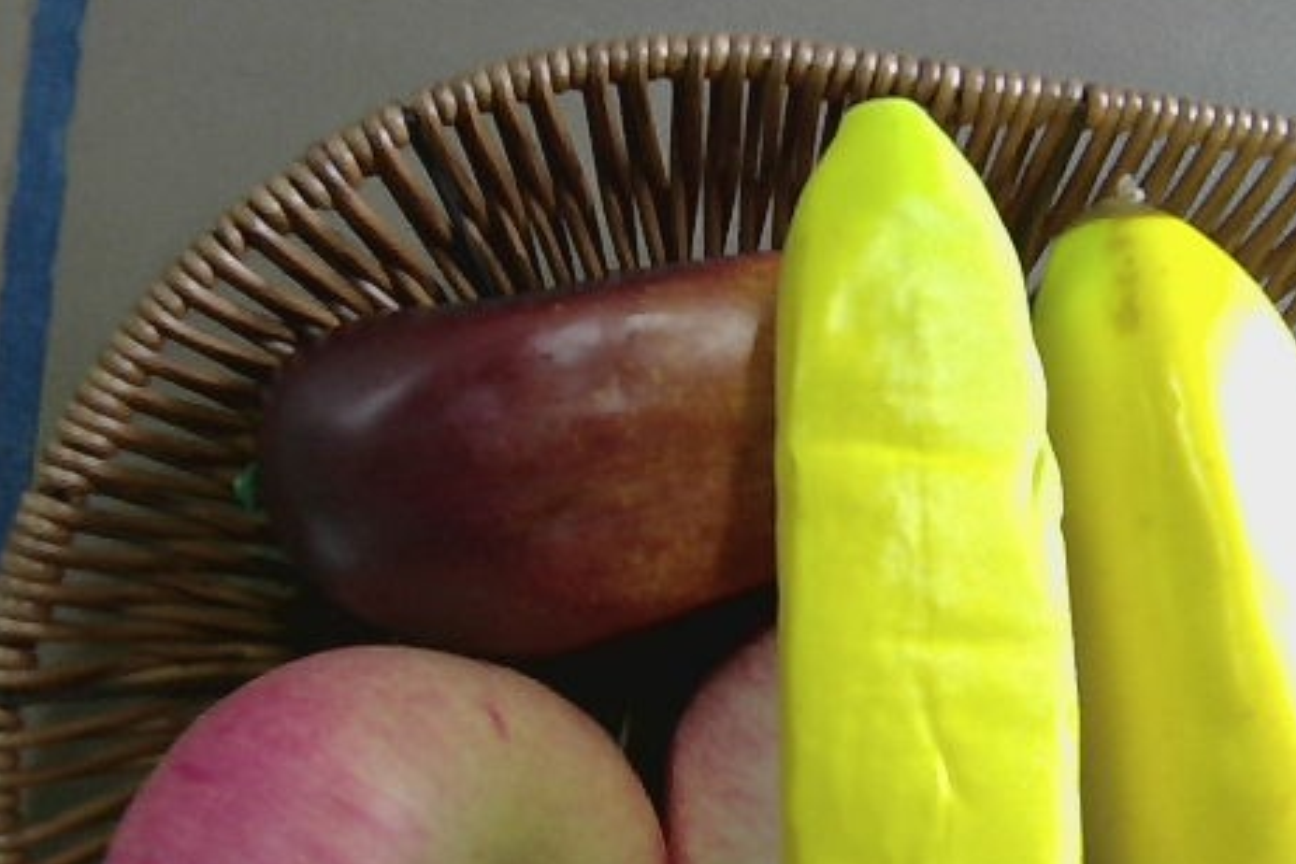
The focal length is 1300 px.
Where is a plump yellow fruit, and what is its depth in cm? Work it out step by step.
Pixel: (927, 638)
Edges: (781, 604), (1065, 598)
Apparent size = √((1065 − 781)² + (604 − 598)²) = 284 px
True size ≈ 3.2 cm
Distance from the camera = focal length × true size / apparent size = 1300 × 3.2 / 284 = 14.6 cm
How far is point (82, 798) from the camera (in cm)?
21.0
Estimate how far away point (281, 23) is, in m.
0.25
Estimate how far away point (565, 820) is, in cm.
17.7
